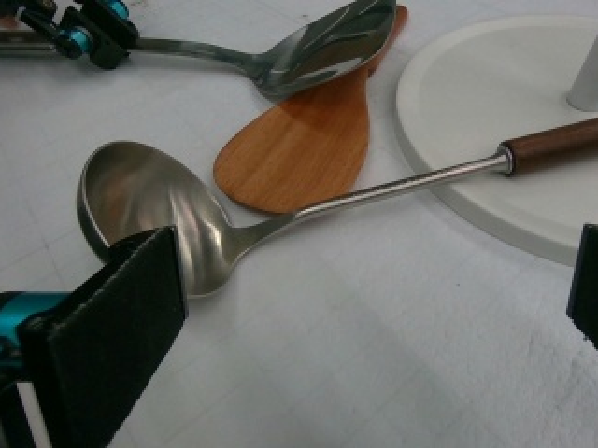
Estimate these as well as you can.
> Which lies at a shorter distance from the camera: the spot at [40, 178] or the ladle @ [152, 211]? Use a full sentence.
Checking the spot at [40, 178] against the ladle @ [152, 211], the one with less depth is the ladle @ [152, 211].
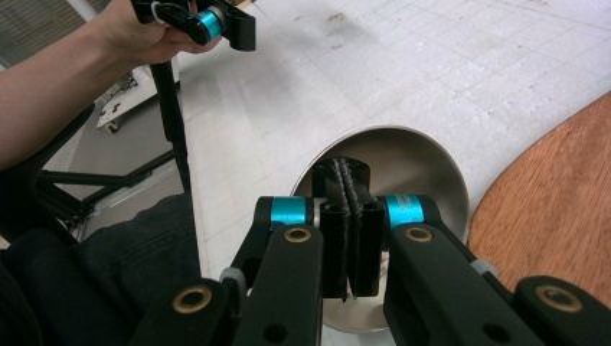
> Which lies at a shorter distance from the camera: the spatula blade @ [554, 216] or the spot at [154, 209]? Use a full sentence.
Checking the spatula blade @ [554, 216] against the spot at [154, 209], the one with less depth is the spatula blade @ [554, 216].
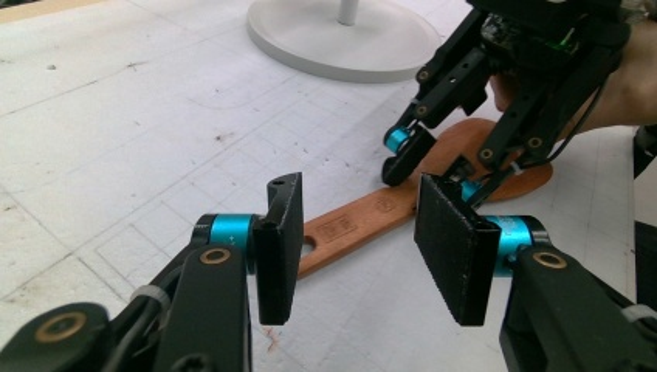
> Which lies at a shorter distance from the camera: the spot at [138, 106] or the spot at [233, 192]? Use a full sentence.
Checking the spot at [138, 106] against the spot at [233, 192], the one with less depth is the spot at [233, 192].
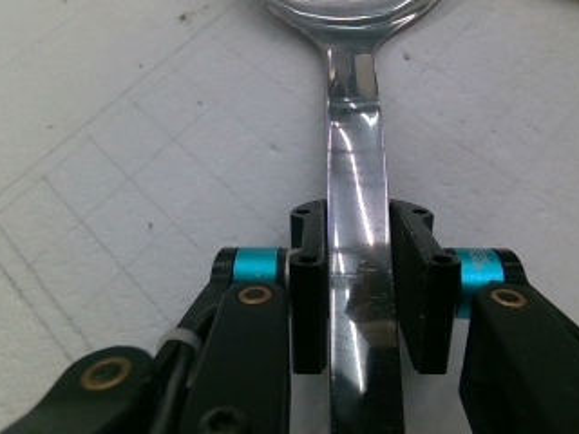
> Which lies at a shorter distance from the camera: the spot at [165, 288] or the spot at [375, 228]? Use a full sentence.
Checking the spot at [165, 288] against the spot at [375, 228], the one with less depth is the spot at [375, 228].
